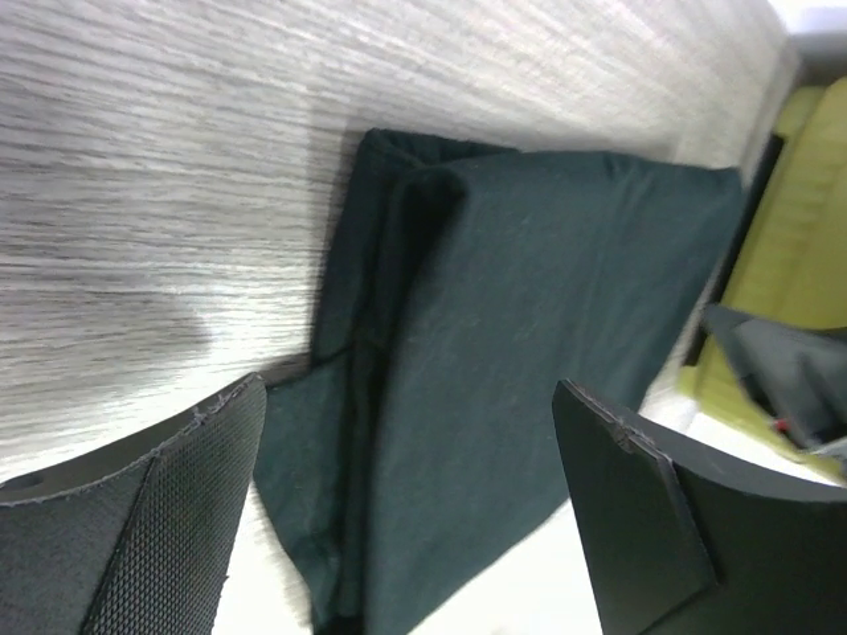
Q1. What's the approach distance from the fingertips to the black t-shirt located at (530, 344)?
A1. Roughly 6.2 cm.

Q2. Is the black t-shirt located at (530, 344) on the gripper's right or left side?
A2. For the black t-shirt located at (530, 344), it's right.

